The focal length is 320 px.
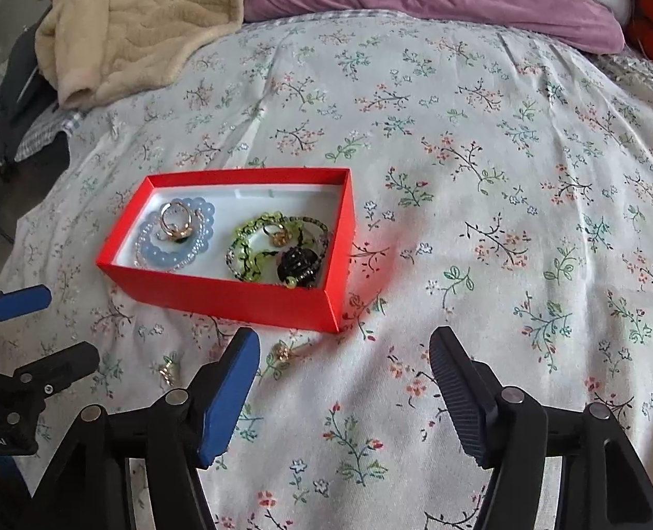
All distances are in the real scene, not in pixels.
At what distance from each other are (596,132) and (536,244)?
20.2 centimetres

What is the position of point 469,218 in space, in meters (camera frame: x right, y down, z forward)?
(0.109, -0.035, 0.225)

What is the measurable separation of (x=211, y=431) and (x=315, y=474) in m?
0.12

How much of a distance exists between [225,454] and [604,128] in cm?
47.7

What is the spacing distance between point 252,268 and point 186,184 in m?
0.11

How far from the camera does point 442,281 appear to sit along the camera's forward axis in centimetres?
20.0

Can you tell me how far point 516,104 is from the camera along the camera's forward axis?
27.9 centimetres

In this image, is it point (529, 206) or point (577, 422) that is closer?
point (577, 422)

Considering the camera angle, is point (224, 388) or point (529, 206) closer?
point (224, 388)

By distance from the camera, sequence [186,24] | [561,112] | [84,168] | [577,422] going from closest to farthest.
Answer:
[577,422] < [561,112] < [84,168] < [186,24]

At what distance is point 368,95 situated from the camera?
1.069 ft

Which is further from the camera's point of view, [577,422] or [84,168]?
[84,168]

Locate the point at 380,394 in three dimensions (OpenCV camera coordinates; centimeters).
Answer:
(3.0, 7.5, 17.3)

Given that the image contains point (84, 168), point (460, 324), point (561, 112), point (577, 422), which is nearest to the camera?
point (577, 422)

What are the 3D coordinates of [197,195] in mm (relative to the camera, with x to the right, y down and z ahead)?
(-105, -55, 240)

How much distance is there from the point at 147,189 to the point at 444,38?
0.41 metres

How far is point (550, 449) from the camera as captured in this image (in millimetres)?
57

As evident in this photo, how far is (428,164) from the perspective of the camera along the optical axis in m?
0.26

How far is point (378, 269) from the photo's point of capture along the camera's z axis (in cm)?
22.0

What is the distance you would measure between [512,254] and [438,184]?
86mm

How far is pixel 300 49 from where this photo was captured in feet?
1.18

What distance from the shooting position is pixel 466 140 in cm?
26.3

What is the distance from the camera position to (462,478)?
0.444 feet
